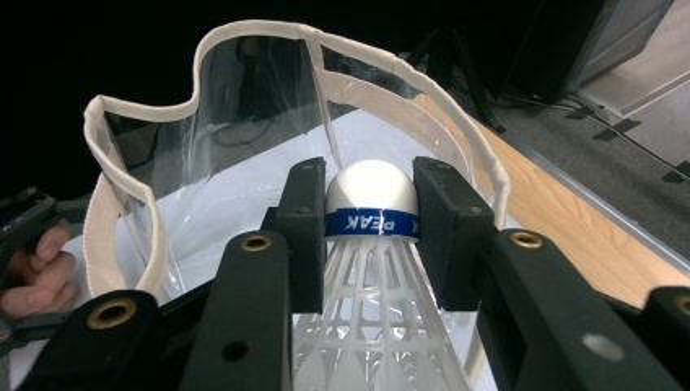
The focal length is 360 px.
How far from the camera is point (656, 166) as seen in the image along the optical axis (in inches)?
48.66

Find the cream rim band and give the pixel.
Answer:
(103, 240)

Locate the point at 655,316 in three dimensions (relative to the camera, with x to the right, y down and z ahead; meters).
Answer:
(0.054, 0.021, 0.061)

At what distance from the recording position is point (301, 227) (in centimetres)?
7.9

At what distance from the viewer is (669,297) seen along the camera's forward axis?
61mm

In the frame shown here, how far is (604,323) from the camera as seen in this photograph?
54 mm

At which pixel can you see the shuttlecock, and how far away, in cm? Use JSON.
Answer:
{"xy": [373, 202], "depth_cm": 9.8}

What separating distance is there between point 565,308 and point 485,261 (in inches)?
0.89

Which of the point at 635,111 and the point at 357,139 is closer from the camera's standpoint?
the point at 357,139

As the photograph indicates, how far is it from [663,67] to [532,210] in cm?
175.8

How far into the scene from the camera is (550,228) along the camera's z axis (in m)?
0.391

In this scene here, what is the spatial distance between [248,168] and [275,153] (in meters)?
0.040

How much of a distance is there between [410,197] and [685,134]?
176.5 cm

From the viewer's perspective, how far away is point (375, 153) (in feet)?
1.481

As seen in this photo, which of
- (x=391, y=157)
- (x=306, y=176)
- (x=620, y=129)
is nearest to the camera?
(x=306, y=176)

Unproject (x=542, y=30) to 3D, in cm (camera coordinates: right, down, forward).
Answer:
(70.7, -58.8, 125.2)

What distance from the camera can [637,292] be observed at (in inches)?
13.49

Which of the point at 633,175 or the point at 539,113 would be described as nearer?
the point at 633,175

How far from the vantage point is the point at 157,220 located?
16.6 centimetres
